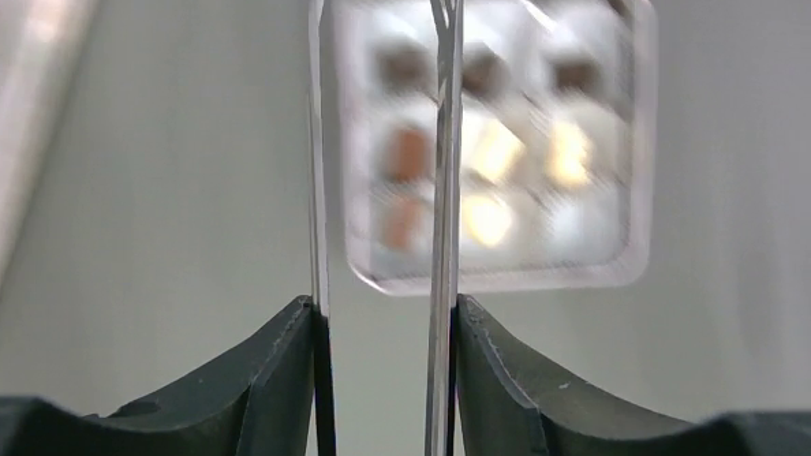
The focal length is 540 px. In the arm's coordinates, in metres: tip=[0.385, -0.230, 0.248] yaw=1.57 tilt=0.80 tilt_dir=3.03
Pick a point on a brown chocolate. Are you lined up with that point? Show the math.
Brown chocolate: pixel (408, 146)
Spot straight below the gripper: (352, 242)
Offset right in the picture ≈ 0.036 m
Offset up in the picture ≈ 0.064 m
Picture right, in the arm's axes = (cos(yaw), sin(yaw)) = (cos(1.57), sin(1.57)) = (0.001, 1.000)
Picture up, in the arm's axes = (-sin(yaw), cos(yaw)) = (-1.000, 0.001)
Move = offset right × picture right + offset up × picture up = 0.036 × (0.001, 1.000) + 0.064 × (-1.000, 0.001) = (-0.064, 0.036) m
Target = tip + move = (0.385, -0.230) + (-0.064, 0.036) = (0.321, -0.194) m
Distance to move = √((-0.064)² + 0.036²) = 0.073 m
Lined up (within 0.02 m)? 0.073 ≥ 0.02, so no
